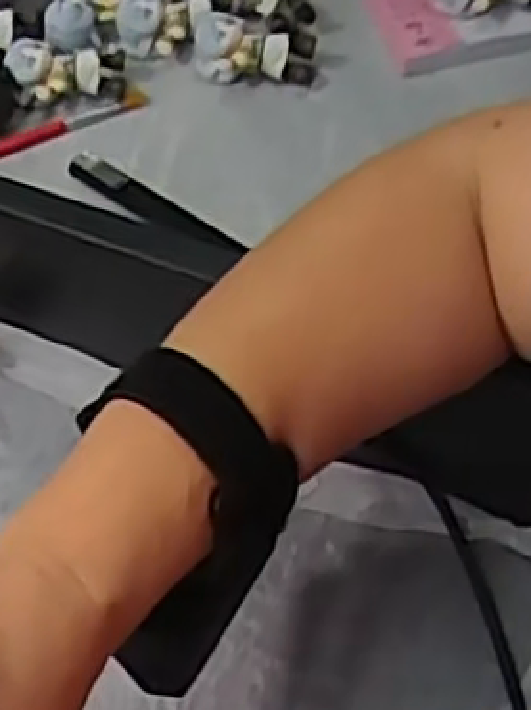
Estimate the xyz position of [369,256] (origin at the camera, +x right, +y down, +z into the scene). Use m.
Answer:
(0.031, -0.029, 0.348)

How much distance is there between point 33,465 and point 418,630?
17.5cm

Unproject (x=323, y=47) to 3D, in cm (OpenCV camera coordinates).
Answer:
(2.9, -15.2, 59.5)

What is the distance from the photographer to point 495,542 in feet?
1.448

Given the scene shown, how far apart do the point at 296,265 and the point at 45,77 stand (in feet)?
0.958

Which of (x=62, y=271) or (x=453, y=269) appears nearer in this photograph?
(x=453, y=269)

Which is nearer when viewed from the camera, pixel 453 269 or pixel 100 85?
pixel 453 269

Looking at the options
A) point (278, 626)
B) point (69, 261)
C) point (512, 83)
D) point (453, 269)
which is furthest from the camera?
point (512, 83)

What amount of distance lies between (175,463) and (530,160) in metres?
0.140

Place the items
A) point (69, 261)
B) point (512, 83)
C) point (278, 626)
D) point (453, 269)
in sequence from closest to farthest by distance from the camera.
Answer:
point (453, 269)
point (278, 626)
point (69, 261)
point (512, 83)

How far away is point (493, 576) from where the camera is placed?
443 millimetres

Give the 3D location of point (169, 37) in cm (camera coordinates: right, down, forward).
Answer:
(-4.9, -15.9, 60.2)

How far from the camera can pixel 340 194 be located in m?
0.369

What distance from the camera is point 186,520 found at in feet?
1.034

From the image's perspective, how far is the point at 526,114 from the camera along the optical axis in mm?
372

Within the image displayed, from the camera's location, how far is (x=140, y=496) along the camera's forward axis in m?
0.317

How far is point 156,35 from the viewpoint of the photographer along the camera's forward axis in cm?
60.2

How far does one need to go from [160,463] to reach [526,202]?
132mm

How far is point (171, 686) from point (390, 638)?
104 mm

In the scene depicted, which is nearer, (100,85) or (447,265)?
(447,265)

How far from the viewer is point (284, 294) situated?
0.348m

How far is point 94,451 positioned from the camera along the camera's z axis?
32.9 cm

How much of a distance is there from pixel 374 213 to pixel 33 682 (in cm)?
17.4
